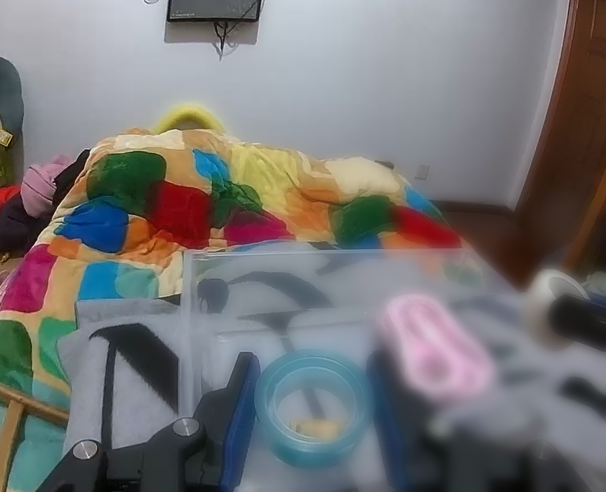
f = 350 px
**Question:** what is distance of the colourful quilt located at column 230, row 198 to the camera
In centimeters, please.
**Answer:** 73.4

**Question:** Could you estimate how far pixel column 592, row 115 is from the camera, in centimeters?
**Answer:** 143.2

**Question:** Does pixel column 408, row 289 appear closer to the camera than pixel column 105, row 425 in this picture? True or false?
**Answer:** false

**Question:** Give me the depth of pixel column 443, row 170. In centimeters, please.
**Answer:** 202.9

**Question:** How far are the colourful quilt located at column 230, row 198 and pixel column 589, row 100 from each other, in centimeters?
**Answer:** 217.2

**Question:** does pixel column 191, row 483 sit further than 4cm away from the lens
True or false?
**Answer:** true

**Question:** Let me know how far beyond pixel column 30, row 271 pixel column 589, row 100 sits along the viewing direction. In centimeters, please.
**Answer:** 101.3

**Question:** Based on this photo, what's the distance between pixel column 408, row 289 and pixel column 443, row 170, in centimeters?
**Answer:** 196.6

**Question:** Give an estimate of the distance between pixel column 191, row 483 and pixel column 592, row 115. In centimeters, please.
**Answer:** 239.4

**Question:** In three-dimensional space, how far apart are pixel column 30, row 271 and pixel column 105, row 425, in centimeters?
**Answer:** 39.0

